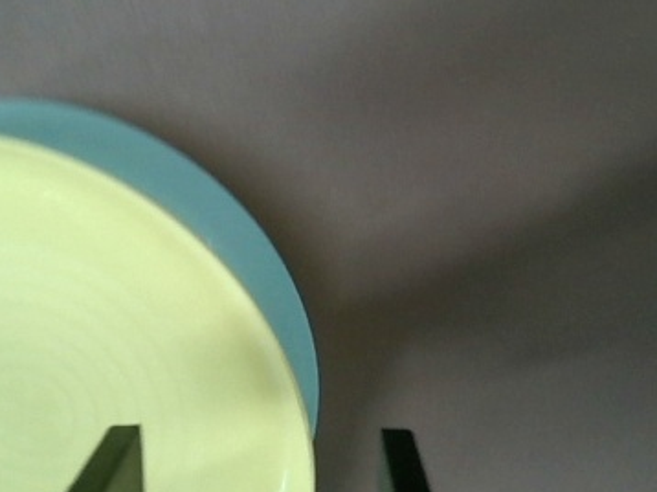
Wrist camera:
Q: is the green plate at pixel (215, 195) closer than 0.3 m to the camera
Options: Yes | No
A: Yes
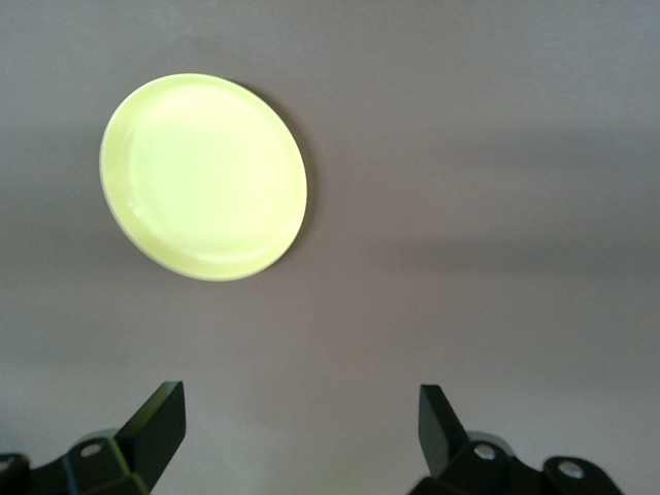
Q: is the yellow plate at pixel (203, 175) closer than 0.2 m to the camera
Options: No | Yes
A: No
